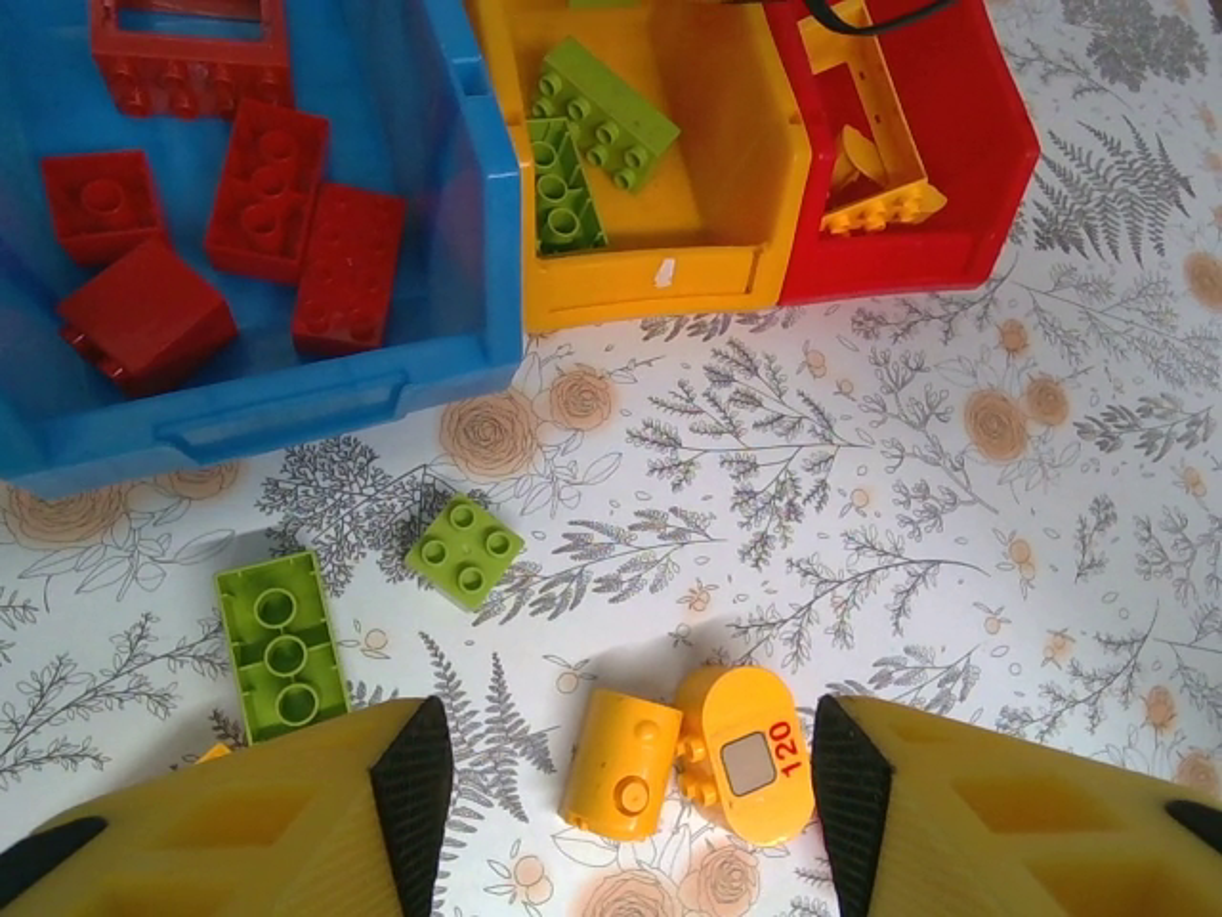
Input: After trading the spots of the square green brick at (463, 551) and the long green brick at (279, 640), which way would the square green brick at (463, 551) have moved in the picture, right or left?
Output: left
Input: To tow the long green brick at (279, 640) toward the nearer side edge of the picture, do you pull it right?
Output: no
